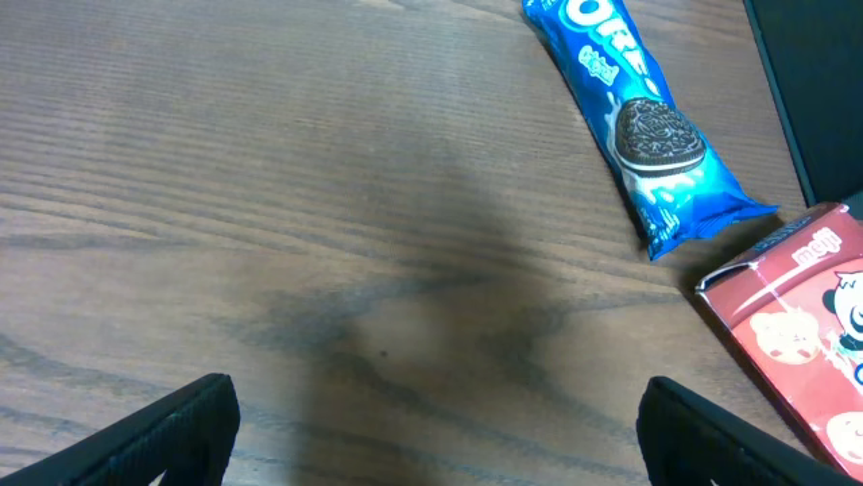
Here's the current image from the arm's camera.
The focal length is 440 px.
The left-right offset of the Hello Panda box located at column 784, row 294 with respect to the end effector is 14.2 centimeters to the right.
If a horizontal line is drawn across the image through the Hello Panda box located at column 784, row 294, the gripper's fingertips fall below it.
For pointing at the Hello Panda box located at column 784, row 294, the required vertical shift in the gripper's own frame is down.
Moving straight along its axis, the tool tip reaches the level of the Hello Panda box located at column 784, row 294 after 7.8 centimeters.
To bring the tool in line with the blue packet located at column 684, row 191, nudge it right.
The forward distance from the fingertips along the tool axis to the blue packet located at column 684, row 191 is 11.7 centimeters.
